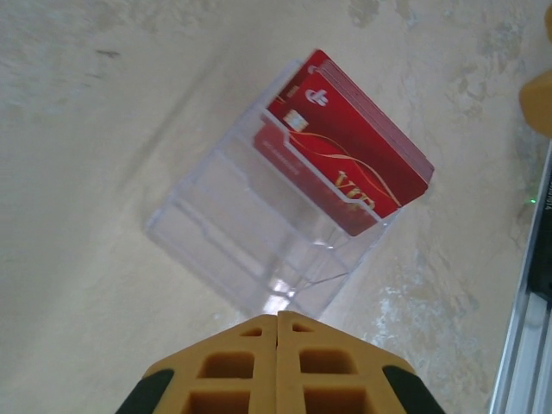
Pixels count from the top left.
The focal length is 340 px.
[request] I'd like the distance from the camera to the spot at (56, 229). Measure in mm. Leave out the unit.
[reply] 186
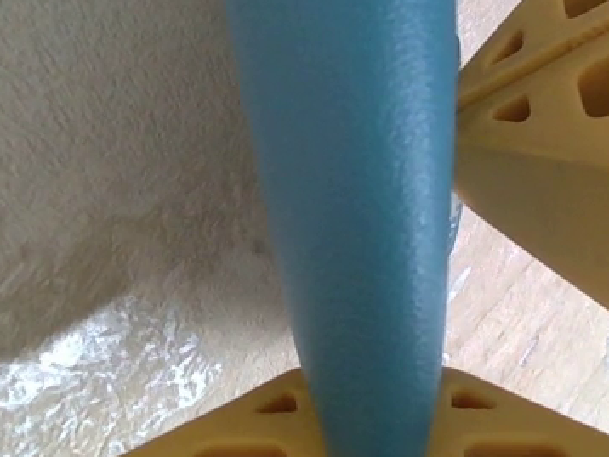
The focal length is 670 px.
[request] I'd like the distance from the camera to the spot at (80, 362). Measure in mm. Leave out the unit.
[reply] 111
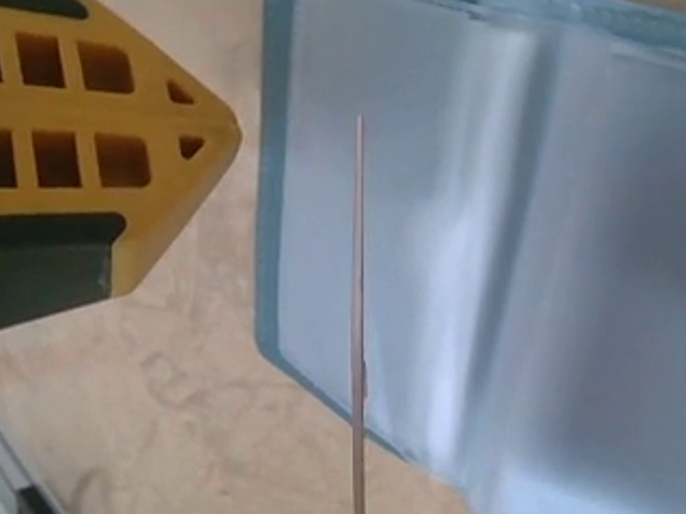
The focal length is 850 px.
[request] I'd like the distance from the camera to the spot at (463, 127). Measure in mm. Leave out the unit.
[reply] 164
